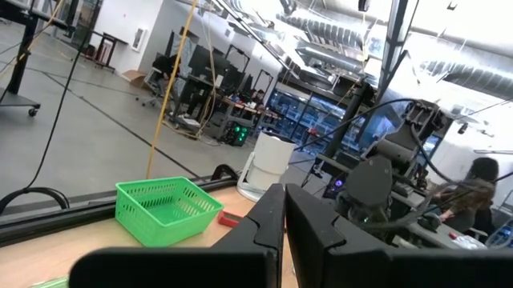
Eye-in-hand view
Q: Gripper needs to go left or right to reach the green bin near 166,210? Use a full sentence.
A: Aligning the TCP with the green bin near 166,210 requires a shift to the left.
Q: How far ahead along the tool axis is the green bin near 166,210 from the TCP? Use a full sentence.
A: Only counting the approach direction, the green bin near 166,210 is forward of the fingertip plane by 30.4cm.
